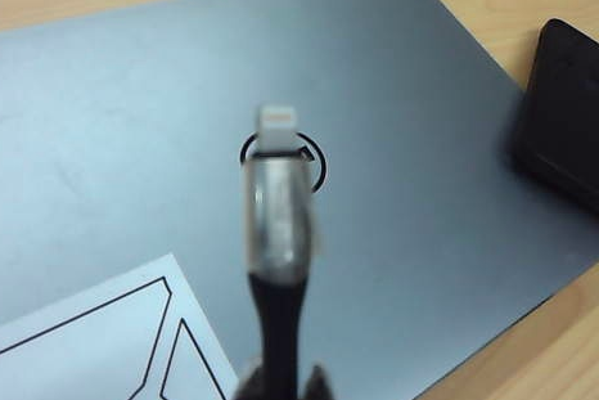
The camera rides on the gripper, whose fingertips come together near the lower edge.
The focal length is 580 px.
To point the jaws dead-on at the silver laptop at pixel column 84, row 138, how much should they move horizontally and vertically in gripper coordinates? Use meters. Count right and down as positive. [-0.101, 0.034]
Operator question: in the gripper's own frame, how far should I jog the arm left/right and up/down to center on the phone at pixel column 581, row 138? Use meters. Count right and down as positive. [0.138, 0.069]
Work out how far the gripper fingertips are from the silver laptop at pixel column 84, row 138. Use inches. 7.3
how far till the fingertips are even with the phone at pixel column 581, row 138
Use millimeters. 221
